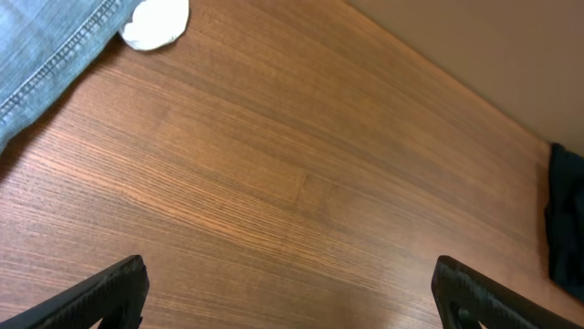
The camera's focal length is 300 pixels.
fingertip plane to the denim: 20.2 cm
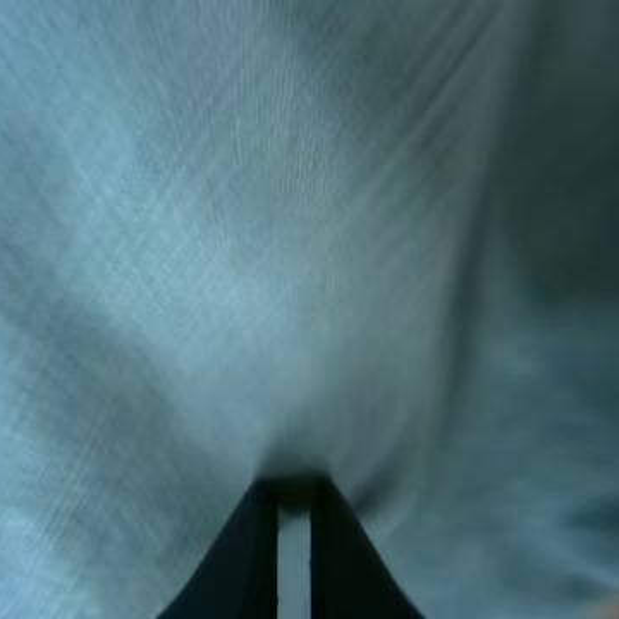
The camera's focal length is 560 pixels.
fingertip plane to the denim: 2.1 cm
